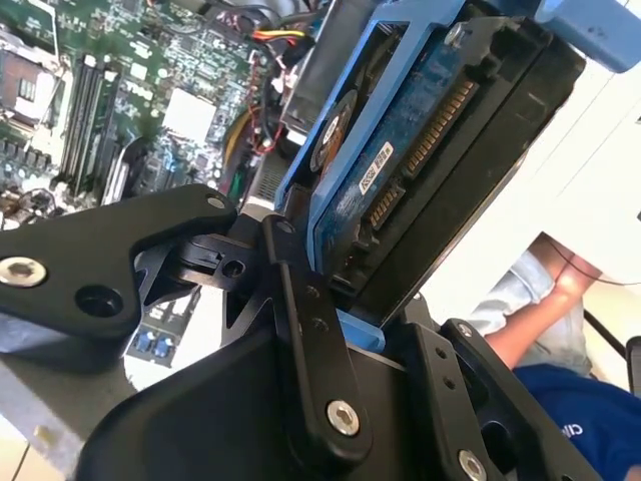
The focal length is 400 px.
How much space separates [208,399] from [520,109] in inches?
3.37

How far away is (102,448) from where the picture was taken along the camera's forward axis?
0.053m

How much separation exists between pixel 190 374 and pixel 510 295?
84.0 cm

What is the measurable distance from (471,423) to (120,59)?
0.445m

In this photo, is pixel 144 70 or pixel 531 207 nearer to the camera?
pixel 144 70

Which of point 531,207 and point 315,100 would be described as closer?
point 315,100

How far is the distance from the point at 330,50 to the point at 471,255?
0.357 m

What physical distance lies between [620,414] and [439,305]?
605 millimetres

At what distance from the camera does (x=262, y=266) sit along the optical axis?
0.343 ft

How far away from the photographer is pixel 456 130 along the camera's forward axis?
9.2 centimetres

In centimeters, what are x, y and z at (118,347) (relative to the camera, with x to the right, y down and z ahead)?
(-3.3, 1.8, 6.5)

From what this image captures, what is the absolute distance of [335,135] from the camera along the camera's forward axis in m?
0.157

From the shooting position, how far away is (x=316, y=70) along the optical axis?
0.999ft

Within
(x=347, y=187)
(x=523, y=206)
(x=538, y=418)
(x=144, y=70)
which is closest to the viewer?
(x=538, y=418)

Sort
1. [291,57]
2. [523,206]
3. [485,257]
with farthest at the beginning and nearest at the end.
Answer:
[485,257], [523,206], [291,57]

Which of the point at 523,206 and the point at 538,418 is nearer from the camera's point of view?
the point at 538,418

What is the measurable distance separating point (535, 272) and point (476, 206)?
825 mm

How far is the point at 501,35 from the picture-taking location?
0.084 meters

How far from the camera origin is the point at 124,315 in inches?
2.62

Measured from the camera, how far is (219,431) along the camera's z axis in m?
0.062

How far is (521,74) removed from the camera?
8.4 cm

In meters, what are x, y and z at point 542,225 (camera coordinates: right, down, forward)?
(0.299, -0.017, 0.527)

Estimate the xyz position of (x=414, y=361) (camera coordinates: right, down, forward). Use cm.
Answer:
(2.3, 3.0, 9.6)
